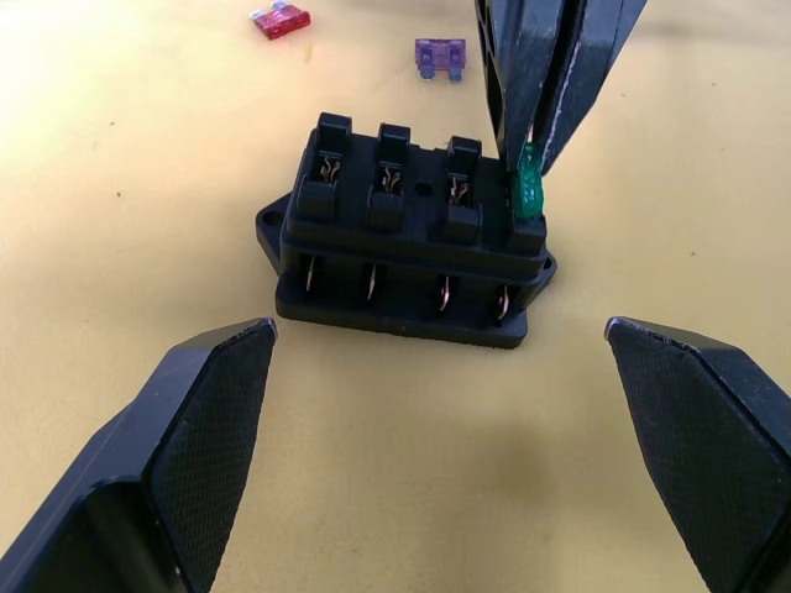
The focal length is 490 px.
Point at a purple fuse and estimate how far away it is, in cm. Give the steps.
Pixel: (440, 58)
Opposite edges: (415, 60), (465, 60)
Span in pixels = 465 - 415 = 50 px
Real span: about 1.7 cm
Distance from the camera = focal length * real span / span in pixels = 490 * 1.7 / 50 = 16.7 cm
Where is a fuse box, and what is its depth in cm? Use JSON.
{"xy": [407, 235], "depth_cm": 11.0}
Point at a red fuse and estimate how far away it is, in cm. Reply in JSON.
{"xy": [279, 19], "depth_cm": 17.9}
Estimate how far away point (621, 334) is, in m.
0.10
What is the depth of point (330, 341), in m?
0.12
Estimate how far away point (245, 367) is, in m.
0.09
